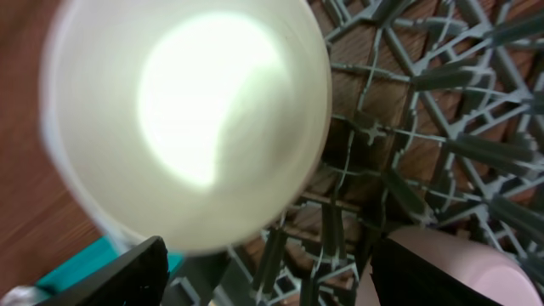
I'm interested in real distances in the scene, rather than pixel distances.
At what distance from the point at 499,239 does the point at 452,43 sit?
151 millimetres

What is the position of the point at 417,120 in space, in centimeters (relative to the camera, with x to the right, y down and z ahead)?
(11.3, -2.4, 20.9)

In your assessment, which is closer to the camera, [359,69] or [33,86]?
[359,69]

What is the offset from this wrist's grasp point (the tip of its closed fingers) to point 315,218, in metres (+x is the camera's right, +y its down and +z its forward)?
(0.040, 0.023, 0.145)

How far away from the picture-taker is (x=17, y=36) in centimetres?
28.1

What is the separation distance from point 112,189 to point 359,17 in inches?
7.60

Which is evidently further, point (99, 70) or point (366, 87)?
point (366, 87)

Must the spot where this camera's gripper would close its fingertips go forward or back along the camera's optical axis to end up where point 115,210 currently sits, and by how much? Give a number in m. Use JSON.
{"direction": "forward", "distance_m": 0.029}

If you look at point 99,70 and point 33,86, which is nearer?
point 99,70

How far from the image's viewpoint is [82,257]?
29.9cm

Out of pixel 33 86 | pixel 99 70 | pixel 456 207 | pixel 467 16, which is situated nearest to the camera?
pixel 99 70

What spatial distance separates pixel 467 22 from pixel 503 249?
172 millimetres

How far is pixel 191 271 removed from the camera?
0.19 meters

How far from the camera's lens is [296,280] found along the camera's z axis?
0.25m

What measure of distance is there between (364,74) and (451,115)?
0.07m

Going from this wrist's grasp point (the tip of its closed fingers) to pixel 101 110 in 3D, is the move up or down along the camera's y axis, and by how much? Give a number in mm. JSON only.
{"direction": "up", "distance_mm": 54}

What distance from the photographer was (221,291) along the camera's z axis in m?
0.21

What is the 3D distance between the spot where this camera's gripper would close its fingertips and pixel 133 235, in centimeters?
6.7

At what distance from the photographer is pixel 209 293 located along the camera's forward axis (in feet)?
0.64

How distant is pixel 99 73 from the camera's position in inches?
4.78

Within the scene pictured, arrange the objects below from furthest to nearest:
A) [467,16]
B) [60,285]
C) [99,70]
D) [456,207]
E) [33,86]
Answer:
1. [60,285]
2. [33,86]
3. [456,207]
4. [467,16]
5. [99,70]

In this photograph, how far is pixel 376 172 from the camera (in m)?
0.22

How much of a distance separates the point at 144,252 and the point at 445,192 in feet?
0.70

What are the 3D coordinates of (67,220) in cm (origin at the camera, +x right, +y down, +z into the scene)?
(-22.7, 7.7, 30.7)

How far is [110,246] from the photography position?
0.958ft

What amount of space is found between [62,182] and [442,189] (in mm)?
370

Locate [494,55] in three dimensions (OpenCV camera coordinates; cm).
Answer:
(15.7, -6.7, 19.0)
